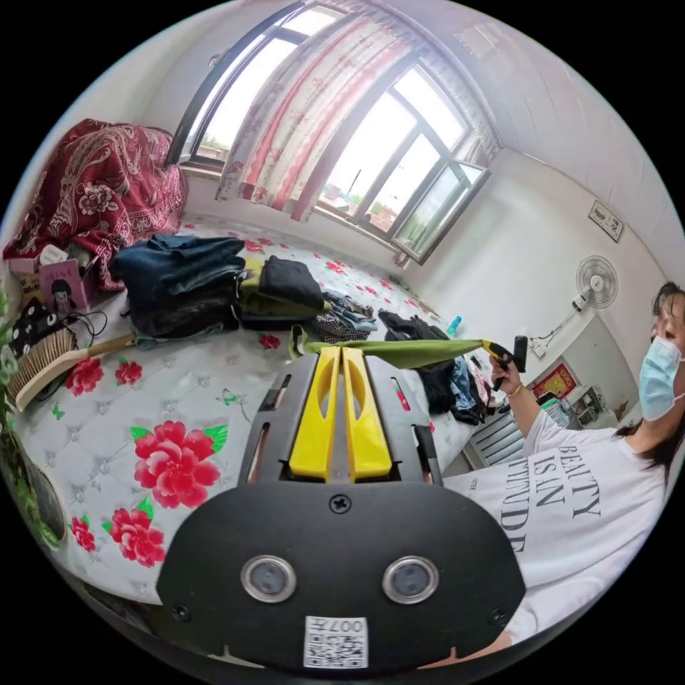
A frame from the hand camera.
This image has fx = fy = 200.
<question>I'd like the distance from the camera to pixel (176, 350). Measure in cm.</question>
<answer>50.3cm</answer>
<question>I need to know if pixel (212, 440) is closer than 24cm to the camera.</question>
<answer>No</answer>
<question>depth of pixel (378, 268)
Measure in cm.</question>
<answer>245.1cm</answer>
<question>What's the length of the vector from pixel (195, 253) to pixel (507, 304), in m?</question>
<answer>2.649m</answer>
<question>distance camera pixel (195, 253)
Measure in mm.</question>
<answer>451mm</answer>
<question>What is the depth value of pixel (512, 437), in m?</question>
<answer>1.595m</answer>
